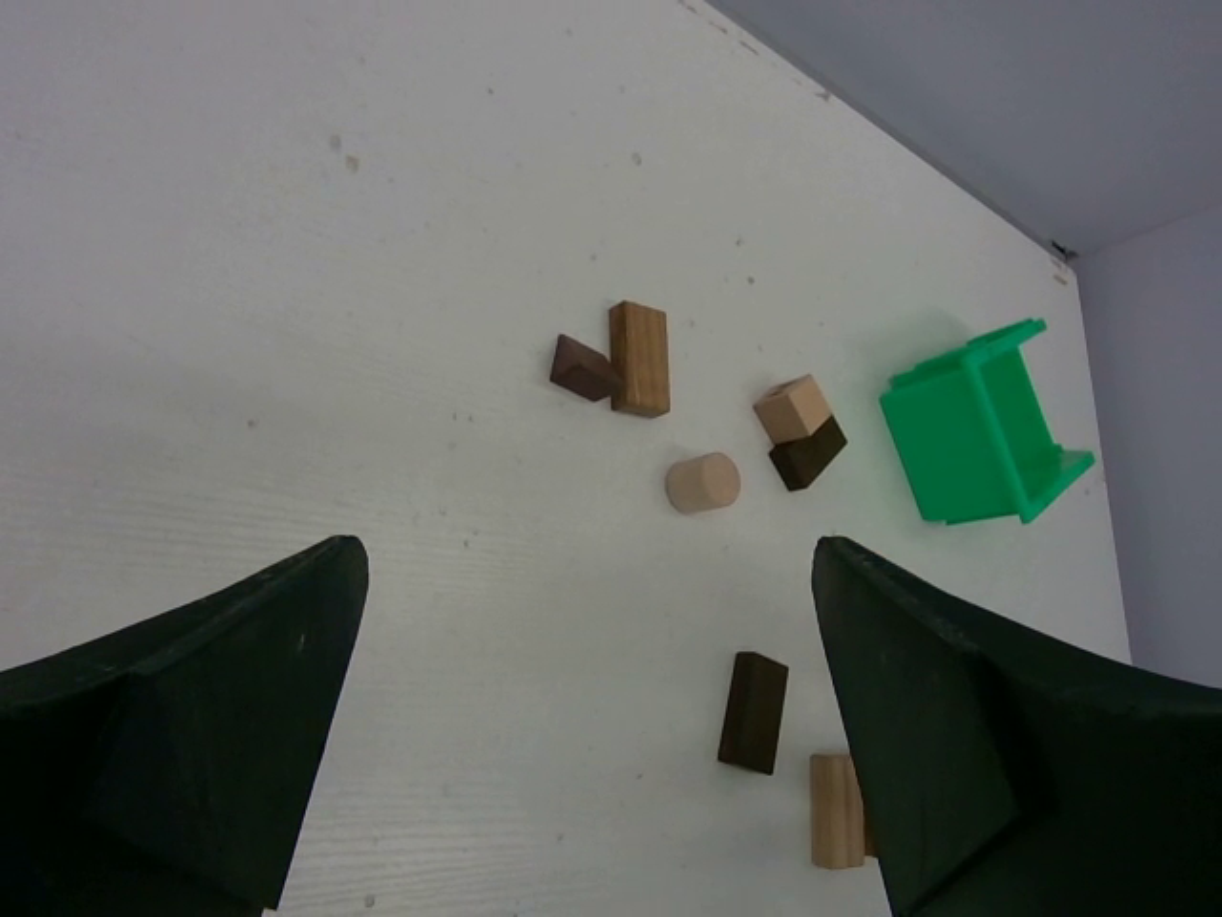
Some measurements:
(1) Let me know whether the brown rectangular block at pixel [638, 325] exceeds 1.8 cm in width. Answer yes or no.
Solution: Yes
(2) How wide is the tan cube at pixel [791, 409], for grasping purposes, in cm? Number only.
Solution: 3.9
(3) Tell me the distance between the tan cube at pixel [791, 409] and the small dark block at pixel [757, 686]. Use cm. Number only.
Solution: 16.2
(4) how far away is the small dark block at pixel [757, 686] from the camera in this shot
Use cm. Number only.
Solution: 40.7
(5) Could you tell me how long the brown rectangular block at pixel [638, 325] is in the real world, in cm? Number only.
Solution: 6.2
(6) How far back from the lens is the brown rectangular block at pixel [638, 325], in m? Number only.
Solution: 0.403
